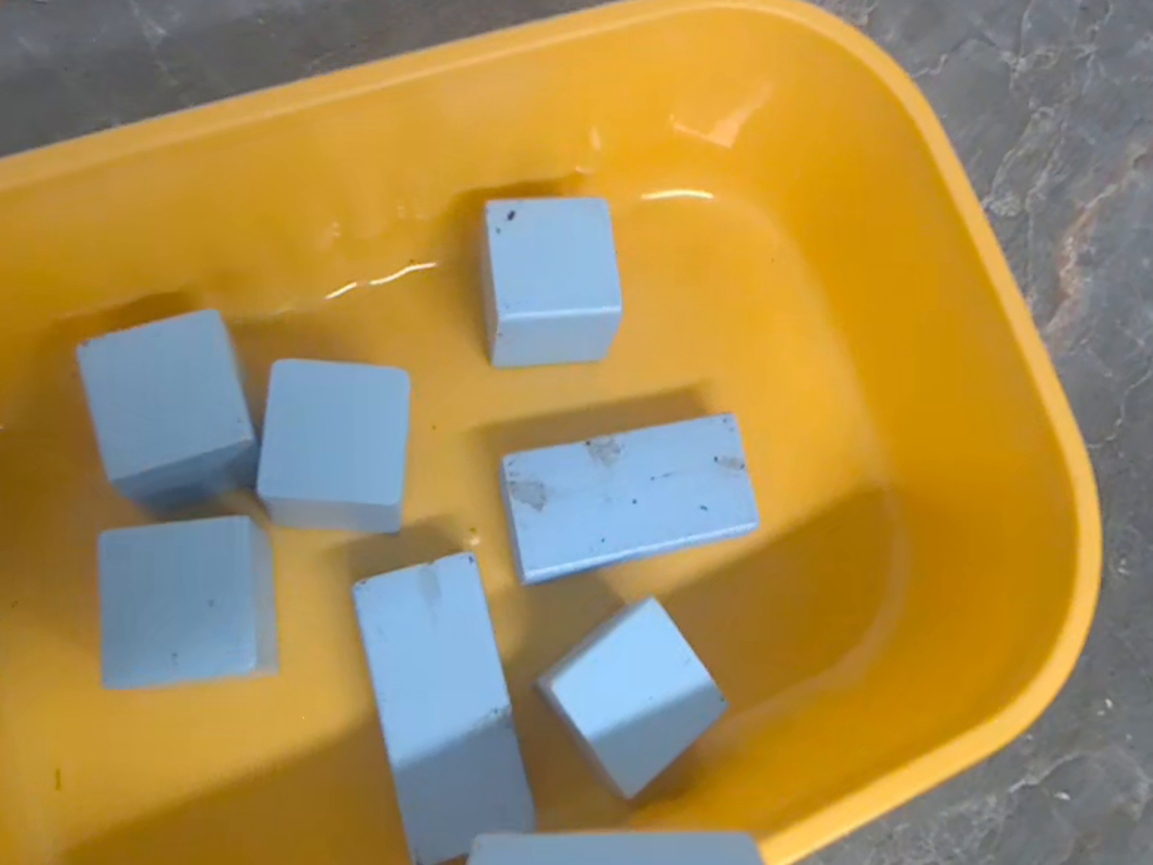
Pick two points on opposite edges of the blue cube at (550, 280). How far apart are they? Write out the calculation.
True size ≈ 3.1 cm
Endpoints: (486, 285), (619, 275)
Apparent size = √((619 − 486)² + (285 − 275)²) = 133 px
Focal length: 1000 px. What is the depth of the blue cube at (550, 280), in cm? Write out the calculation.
Distance = focal length × true size / apparent size = 1000 × 3.1 / 133 = 23.3 cm
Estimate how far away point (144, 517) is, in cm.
23.1
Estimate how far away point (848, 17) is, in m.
0.308
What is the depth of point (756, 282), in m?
0.277
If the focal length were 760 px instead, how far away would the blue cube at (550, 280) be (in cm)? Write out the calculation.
Distance = focal length × true size / apparent size = 760 × 3.1 / 133 = 17.7 cm
